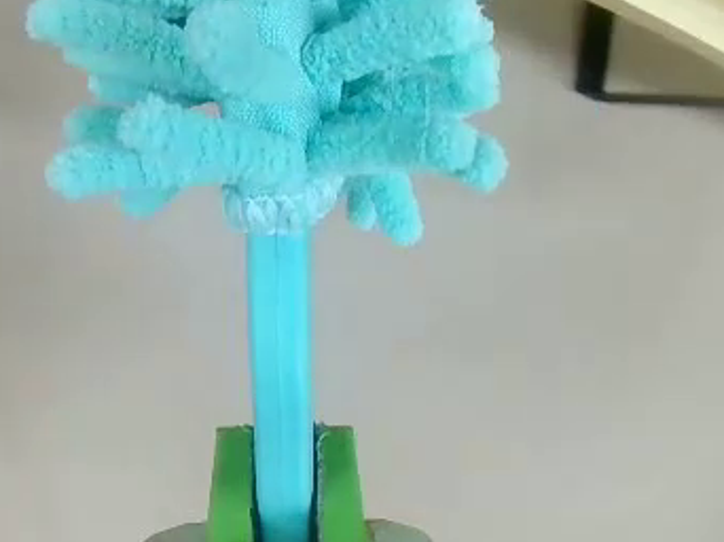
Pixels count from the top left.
Could you estimate how far the spot at pixel (208, 449) is from the camera? Give it in mm.

379

What's the depth of the spot at pixel (657, 337) in this frame? Give it in mm.

515

What's the depth to the spot at pixel (612, 189)? Give it in mm.

467

which one closer to camera, the spot at pixel (528, 24) or the spot at pixel (274, 443)?

spot at pixel (274, 443)

Could you estimate how far the spot at pixel (339, 111) is from the camera? Give it in mm.

105

Checking: how far is the spot at pixel (379, 39) from my camera right now? Give it in mm.

98

If you measured straight from the spot at pixel (379, 39) to the spot at pixel (339, 111) with a ruler, what would you get? Give it in mm.

12

